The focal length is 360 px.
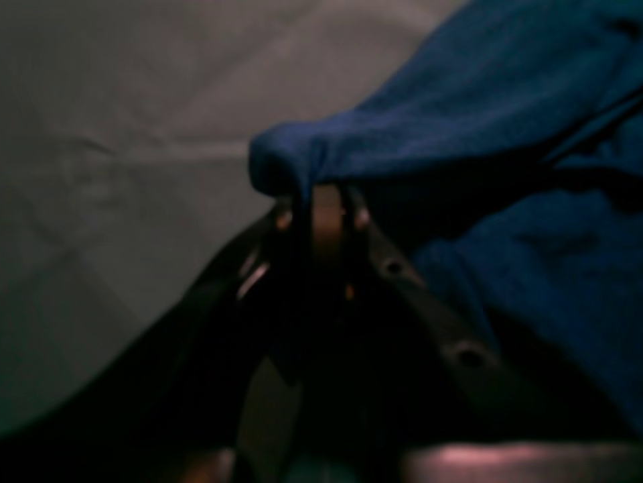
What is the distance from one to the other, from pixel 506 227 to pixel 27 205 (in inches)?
9.10

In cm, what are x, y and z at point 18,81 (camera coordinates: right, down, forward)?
(-16.0, -8.5, 19.0)

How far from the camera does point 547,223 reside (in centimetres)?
17.5

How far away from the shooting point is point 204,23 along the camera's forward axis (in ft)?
0.69

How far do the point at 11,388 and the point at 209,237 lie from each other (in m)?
0.11

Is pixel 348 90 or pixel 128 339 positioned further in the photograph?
pixel 348 90

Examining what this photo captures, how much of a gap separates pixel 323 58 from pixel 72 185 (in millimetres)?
150

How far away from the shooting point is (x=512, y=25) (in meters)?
0.18

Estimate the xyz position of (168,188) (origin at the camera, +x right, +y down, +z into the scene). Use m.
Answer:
(-0.077, -0.027, 0.183)

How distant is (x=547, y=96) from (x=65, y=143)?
23.9 centimetres

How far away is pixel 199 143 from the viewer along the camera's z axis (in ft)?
0.63

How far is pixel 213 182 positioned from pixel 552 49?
183 mm

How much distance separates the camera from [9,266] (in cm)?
16.7

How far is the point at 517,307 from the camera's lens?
0.16 meters

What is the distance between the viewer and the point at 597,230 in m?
0.18

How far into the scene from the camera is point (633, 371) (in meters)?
0.17

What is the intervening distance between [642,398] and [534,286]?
0.228 feet

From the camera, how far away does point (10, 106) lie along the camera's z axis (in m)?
0.19

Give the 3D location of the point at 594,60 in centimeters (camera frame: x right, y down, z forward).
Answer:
(13.7, -9.0, 18.2)
